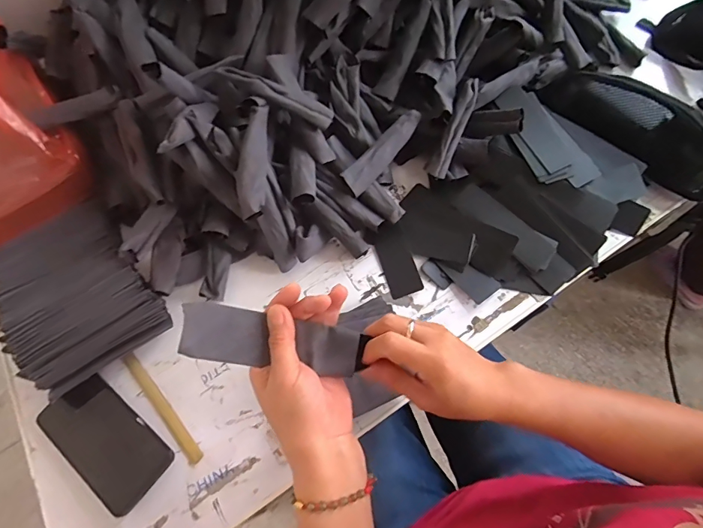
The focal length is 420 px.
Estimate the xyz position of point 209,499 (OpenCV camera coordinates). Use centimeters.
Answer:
(-15.7, 26.1, 49.1)

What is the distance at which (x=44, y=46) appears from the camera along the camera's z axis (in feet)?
2.092

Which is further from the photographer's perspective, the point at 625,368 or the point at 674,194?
the point at 625,368

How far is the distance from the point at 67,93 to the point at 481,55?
0.634 metres

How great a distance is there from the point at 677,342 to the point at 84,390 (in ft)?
5.101

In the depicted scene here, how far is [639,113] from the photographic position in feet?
1.958

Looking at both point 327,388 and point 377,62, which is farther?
point 377,62

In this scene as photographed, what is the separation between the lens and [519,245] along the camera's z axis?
560mm

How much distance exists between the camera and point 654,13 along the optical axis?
1331 mm

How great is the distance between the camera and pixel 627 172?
1.898 ft

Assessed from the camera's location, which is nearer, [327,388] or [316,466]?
[316,466]

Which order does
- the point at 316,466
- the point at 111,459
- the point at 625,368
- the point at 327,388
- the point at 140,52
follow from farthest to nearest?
the point at 625,368
the point at 140,52
the point at 111,459
the point at 327,388
the point at 316,466

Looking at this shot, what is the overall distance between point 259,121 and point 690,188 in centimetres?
63.4

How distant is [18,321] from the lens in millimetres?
539

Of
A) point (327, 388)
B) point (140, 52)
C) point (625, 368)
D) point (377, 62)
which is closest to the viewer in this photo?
point (327, 388)

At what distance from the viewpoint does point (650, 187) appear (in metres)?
0.612

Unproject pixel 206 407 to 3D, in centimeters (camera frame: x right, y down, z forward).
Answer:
(-17.5, 17.3, 53.0)

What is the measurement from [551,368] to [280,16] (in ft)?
3.873

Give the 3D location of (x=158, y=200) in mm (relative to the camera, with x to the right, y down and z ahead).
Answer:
(-250, -84, 551)

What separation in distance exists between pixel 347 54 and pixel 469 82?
0.589 feet

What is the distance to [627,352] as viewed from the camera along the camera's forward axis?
1260 millimetres

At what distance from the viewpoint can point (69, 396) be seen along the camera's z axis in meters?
0.541

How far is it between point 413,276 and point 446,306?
0.197 feet
